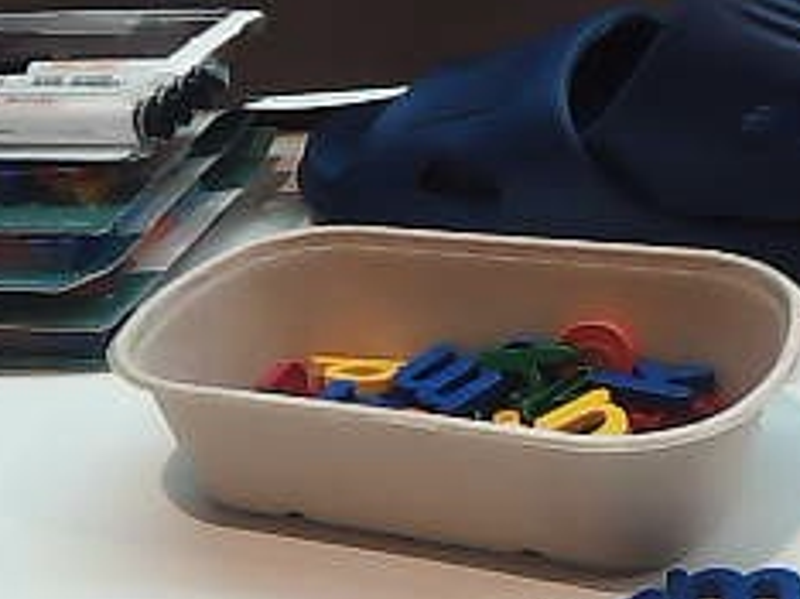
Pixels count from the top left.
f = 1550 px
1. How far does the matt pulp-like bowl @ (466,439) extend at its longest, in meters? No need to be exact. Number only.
0.17
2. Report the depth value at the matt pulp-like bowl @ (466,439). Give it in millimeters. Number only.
376
